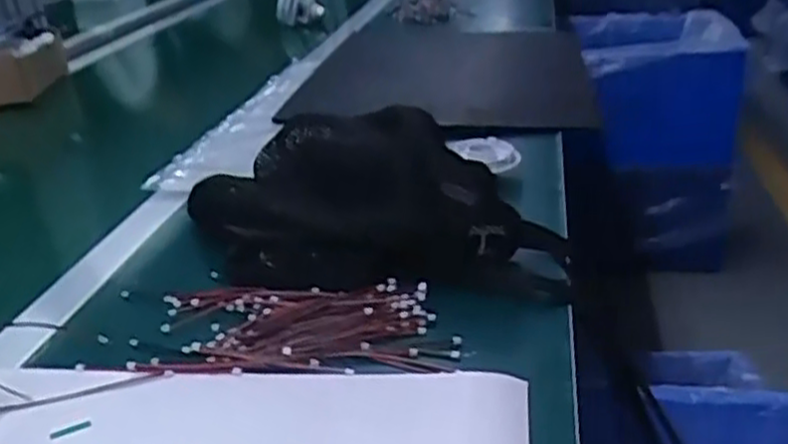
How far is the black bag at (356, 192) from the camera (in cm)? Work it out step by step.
Endpoints: (190, 218), (567, 242)
True size ≈ 27.4 cm
Size in pixels = √((567 − 190)² + (242 − 218)²) = 378 px
Focal length ≈ 760 px
Depth = focal length × true size ÷ size in pixels = 760 × 27.4 ÷ 378 = 55.1 cm
